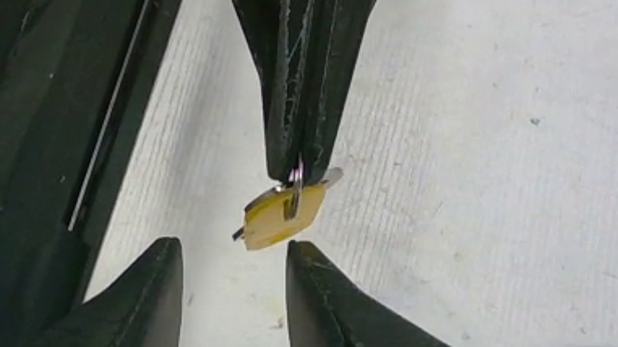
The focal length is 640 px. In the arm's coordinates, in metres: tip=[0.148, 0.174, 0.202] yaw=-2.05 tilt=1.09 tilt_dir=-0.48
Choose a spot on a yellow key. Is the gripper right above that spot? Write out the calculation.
Yellow key: at (270, 219)
Where the gripper would land: (233, 291)
Error right in the picture ≈ 0.010 m
Error up in the picture ≈ 0.010 m
Picture right, in the arm's axes = (cos(yaw), sin(yaw)) = (cos(-2.05), sin(-2.05)) = (-0.461, -0.887)
Picture up, in the arm's axes = (-sin(yaw), cos(yaw)) = (0.887, -0.461)
Move = error right × picture right + error up × picture up = 0.010 × (-0.461, -0.887) + 0.010 × (0.887, -0.461) = (0.004, -0.013) m
Target = tip + move = (0.148, 0.174) + (0.004, -0.013) = (0.152, 0.161) m
Distance to move = √(0.004² + (-0.013)²) = 0.014 m
Lined up (within 0.02 m)? 0.014 < 0.02, so yes
